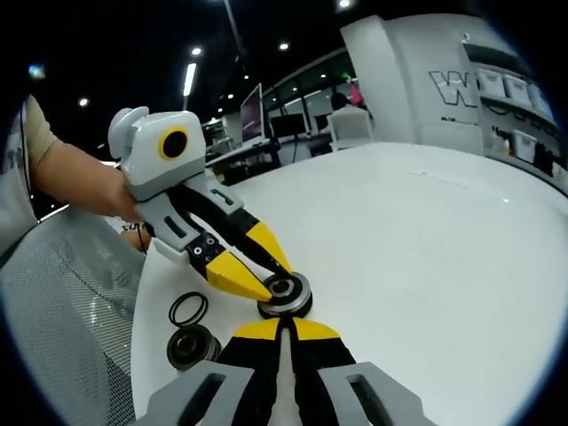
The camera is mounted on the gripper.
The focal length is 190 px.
The estimated depth of the metal wheel at (285,294) from the camera is 128 millimetres.
The depth at the point at (337,267) is 170 millimetres.
The point at (158,290) sits 186 millimetres from the camera.
The straight-line distance between the metal wheel at (285,294) and the point at (139,193) is 131 millimetres.
Between the point at (139,193) and the point at (366,130), the greater distance from the camera belongs to the point at (366,130).
In camera coordinates, the point at (439,300) has a depth of 102 millimetres.
